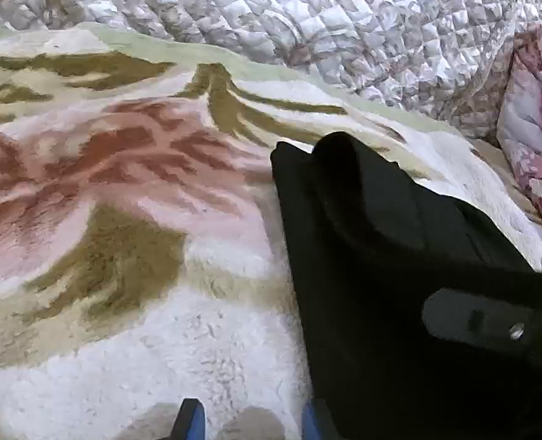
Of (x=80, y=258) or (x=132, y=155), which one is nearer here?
(x=80, y=258)

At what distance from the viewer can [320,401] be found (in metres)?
0.106

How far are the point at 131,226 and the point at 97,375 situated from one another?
0.247 feet

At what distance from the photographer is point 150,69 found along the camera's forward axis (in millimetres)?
339

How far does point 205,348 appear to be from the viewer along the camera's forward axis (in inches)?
5.38

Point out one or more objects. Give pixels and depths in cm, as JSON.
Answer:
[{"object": "black pants", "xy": [406, 306], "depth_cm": 15.7}, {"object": "flowered fleece blanket", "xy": [21, 231], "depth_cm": 15.6}]

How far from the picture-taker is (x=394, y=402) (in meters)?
0.138

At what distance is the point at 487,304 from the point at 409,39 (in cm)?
49.0

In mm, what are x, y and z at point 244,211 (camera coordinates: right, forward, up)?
(-14, 209, 5)

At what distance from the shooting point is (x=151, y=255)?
16.1 cm

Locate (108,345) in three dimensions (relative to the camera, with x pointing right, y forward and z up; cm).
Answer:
(-5.9, 12.3, -4.3)

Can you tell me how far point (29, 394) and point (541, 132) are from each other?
2.321ft

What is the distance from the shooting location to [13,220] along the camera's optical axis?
0.160 m

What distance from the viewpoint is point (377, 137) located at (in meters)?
0.362

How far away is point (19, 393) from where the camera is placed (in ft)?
0.319

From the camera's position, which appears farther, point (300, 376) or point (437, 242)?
point (437, 242)

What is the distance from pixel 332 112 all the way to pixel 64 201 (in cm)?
27.2
